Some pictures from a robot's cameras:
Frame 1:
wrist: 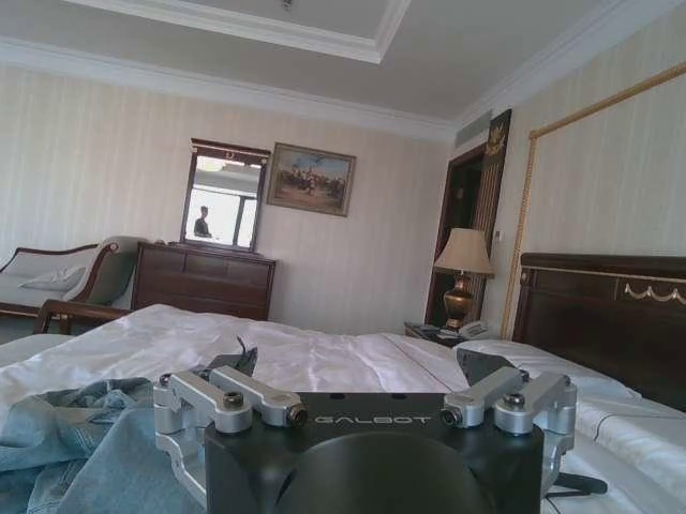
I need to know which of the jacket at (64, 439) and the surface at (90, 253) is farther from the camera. surface at (90, 253)
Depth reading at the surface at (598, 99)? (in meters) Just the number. 2.19
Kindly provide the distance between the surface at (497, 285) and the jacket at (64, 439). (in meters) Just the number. 2.79
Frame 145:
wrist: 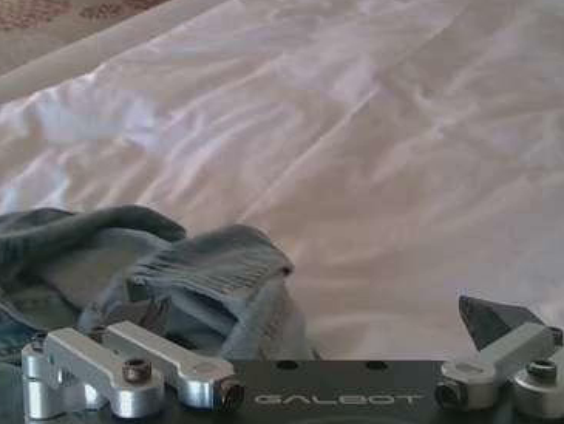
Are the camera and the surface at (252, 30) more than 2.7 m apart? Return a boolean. False
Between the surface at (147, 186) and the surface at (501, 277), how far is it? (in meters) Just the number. 0.42
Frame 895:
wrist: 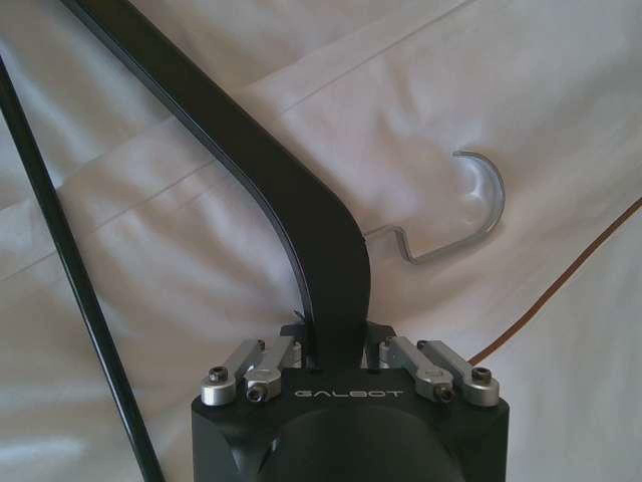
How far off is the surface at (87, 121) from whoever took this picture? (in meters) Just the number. 0.18
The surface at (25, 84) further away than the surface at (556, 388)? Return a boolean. False
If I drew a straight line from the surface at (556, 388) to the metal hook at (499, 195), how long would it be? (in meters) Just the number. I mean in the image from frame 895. 0.14
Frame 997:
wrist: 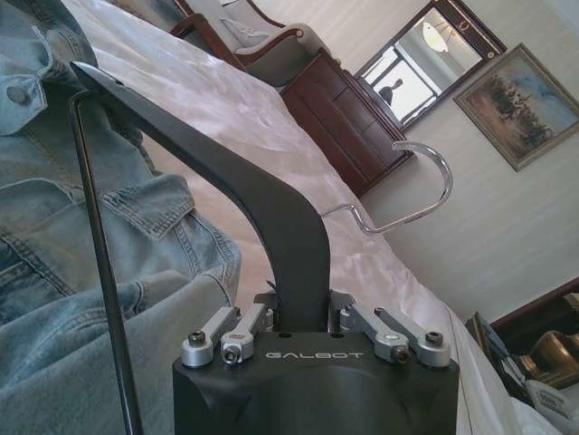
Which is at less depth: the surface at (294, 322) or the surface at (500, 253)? surface at (294, 322)
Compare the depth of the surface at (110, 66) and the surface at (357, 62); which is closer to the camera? surface at (110, 66)
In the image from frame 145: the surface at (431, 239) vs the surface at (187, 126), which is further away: surface at (187, 126)
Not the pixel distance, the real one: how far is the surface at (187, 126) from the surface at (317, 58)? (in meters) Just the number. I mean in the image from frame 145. 0.29
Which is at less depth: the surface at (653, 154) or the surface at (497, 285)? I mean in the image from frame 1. surface at (653, 154)
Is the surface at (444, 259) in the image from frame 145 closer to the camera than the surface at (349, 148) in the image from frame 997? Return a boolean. True
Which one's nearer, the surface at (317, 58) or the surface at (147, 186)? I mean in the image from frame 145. surface at (147, 186)
